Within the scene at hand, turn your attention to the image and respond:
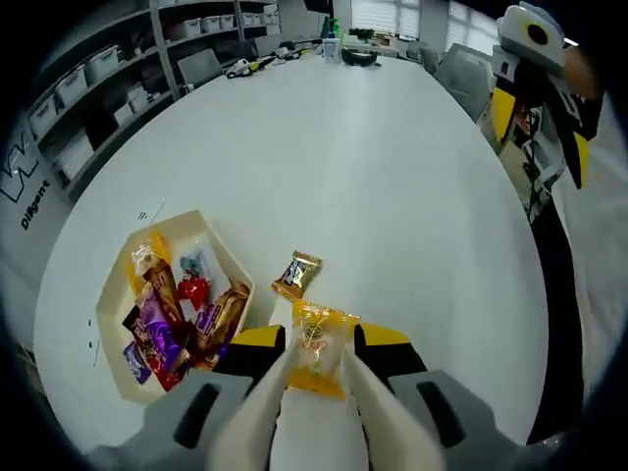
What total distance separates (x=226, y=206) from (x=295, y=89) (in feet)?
1.470

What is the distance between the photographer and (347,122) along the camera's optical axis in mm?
339

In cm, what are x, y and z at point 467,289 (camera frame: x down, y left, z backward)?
(5.5, -14.9, -16.2)

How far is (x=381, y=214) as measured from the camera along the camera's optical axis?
21.7 cm

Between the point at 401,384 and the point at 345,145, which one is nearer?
the point at 401,384

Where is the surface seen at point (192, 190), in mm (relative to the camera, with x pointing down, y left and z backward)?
(-64, 182, -257)

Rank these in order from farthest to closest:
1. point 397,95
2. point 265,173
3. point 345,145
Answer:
point 397,95 → point 345,145 → point 265,173

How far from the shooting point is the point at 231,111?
0.423 m

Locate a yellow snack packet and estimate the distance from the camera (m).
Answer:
[316, 339], 0.135 m

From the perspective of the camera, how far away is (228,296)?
0.151 m

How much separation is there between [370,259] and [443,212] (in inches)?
4.56

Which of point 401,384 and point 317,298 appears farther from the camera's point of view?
point 317,298

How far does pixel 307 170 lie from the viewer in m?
0.262

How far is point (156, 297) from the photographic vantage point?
5.63 inches

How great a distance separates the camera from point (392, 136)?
0.308 meters

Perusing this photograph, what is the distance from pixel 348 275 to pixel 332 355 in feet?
0.244

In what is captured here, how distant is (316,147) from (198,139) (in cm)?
26.6

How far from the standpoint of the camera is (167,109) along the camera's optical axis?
616 mm
